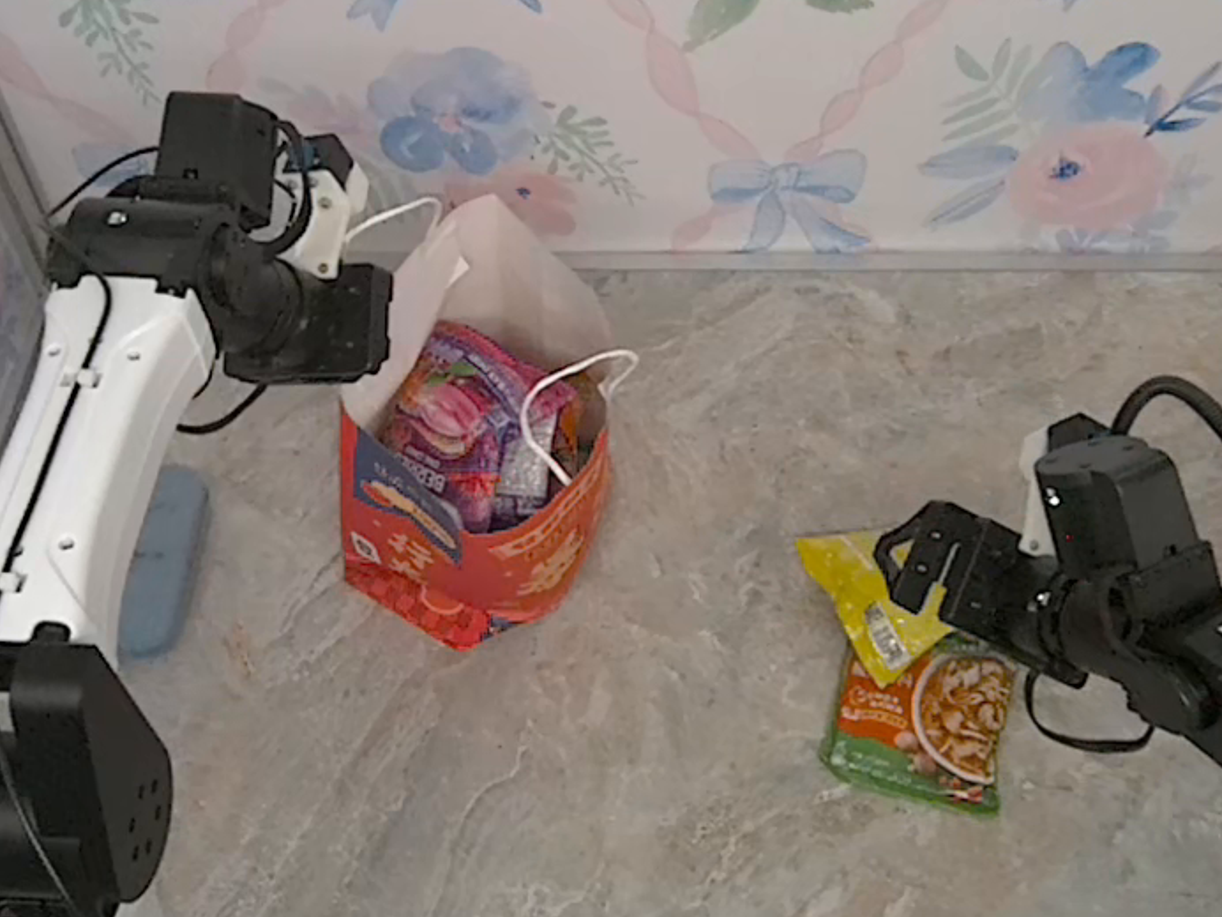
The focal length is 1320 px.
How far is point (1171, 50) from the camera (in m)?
1.11
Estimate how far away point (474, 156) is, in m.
1.19
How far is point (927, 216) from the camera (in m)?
1.24
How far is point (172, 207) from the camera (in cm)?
61.2
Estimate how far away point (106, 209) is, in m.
0.61
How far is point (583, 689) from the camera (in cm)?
96.0
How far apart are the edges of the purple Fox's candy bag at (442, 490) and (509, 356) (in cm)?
10.1
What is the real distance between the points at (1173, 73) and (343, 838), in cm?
90.1
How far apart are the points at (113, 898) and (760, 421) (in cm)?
71.3
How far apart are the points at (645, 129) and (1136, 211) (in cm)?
47.3
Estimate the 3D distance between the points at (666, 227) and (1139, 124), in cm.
42.8
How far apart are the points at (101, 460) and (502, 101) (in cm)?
68.2
